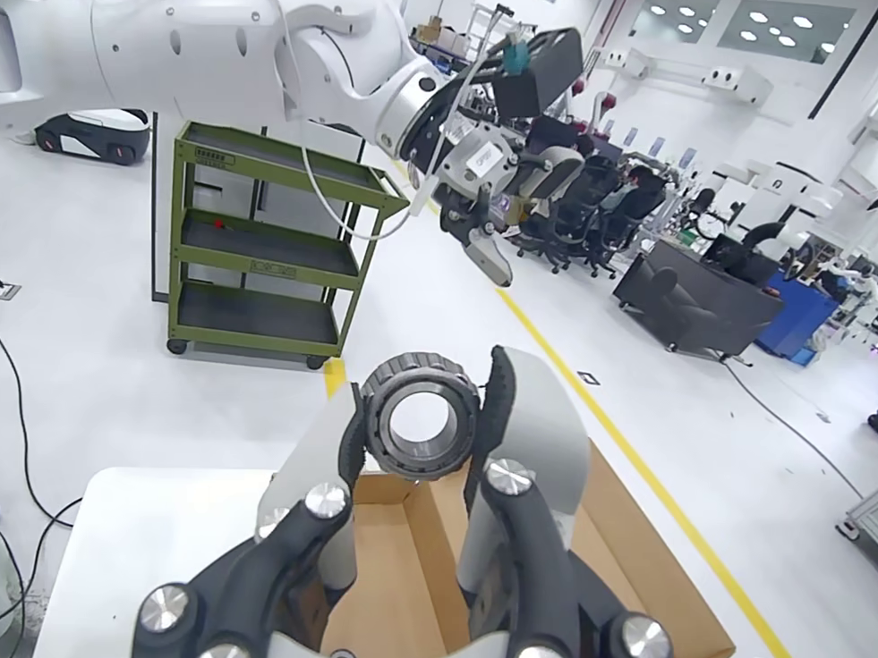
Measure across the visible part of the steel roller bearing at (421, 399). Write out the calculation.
True size ~ 3.8 cm
Edge pixels: (421, 353), (421, 479)
Apparent size = 479 - 353 = 126 px
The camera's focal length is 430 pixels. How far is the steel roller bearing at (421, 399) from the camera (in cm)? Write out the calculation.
Distance = focal length * true size / apparent size = 430 * 3.8 / 126 = 13.0 cm
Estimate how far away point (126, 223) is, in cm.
220.0
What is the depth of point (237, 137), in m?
1.395
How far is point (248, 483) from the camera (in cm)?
60.3
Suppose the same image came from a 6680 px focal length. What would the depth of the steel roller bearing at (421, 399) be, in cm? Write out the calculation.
Distance = focal length * true size / apparent size = 6680 * 3.8 / 126 = 201.5 cm
